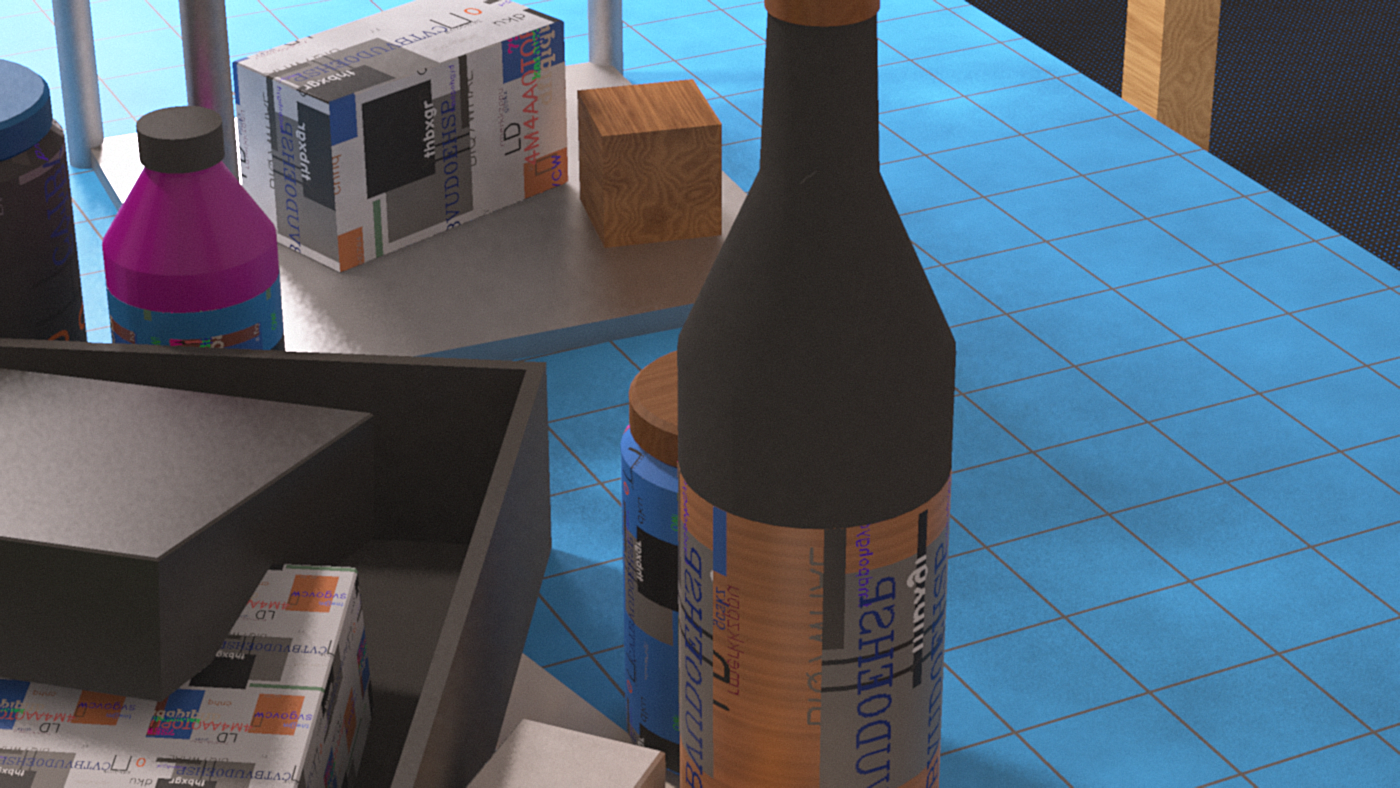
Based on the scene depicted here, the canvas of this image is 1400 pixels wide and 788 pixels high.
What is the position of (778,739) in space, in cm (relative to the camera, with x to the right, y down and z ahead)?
(2.2, 9.6, 84.3)

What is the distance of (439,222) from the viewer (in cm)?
130.1

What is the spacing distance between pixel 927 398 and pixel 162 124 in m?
0.369

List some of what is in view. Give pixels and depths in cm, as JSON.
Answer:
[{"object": "cube", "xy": [650, 162], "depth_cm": 127.8}]

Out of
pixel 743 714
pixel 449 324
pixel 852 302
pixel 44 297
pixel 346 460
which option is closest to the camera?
pixel 852 302

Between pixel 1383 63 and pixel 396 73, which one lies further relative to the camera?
pixel 1383 63

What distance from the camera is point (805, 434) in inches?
31.35

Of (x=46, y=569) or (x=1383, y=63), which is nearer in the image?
(x=46, y=569)

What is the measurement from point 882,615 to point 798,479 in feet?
0.167

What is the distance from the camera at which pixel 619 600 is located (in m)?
1.062

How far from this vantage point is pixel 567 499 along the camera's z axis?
1.124 m

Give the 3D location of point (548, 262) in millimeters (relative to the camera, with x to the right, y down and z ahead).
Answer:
(-64, -55, 1279)

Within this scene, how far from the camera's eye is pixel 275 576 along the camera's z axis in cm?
91.4

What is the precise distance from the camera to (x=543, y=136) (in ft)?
4.361

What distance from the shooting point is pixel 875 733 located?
0.845 m

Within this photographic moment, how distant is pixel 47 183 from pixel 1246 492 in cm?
45.4

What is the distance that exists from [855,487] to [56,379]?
1.076 ft

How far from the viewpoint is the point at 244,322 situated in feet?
3.528
